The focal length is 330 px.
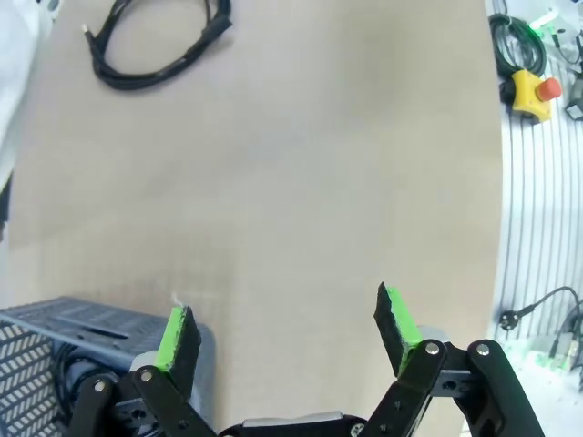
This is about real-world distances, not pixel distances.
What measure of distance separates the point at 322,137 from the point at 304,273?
13.8 centimetres

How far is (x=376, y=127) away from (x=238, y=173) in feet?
0.494

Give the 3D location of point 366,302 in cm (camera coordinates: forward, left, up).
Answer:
(32.7, -7.5, -8.1)

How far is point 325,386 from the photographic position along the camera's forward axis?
0.324 meters

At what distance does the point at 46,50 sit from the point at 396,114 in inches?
17.76

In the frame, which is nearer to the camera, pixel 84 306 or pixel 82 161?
pixel 84 306

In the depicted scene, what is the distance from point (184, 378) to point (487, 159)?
377 millimetres

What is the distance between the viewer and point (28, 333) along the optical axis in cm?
25.5

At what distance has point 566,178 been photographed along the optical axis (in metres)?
0.499

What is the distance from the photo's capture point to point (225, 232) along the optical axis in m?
0.319

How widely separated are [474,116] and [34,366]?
1.906ft

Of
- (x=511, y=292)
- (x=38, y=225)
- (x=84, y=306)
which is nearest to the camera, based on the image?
(x=84, y=306)

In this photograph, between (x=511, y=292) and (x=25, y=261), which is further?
(x=511, y=292)

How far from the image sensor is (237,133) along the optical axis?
0.321 m

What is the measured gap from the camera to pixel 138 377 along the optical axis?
8.8 centimetres

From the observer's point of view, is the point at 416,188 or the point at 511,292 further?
the point at 511,292

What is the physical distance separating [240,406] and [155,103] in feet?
1.111

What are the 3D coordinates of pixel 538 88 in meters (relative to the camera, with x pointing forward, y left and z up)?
(0.423, -0.425, 0.233)

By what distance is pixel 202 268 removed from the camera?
0.318 meters

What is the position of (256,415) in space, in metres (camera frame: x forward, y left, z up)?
(0.319, 0.040, -0.211)

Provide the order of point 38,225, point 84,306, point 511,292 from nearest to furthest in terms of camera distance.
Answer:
point 84,306, point 38,225, point 511,292

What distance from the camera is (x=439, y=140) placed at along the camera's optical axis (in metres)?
0.333

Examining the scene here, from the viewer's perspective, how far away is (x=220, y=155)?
0.320 meters
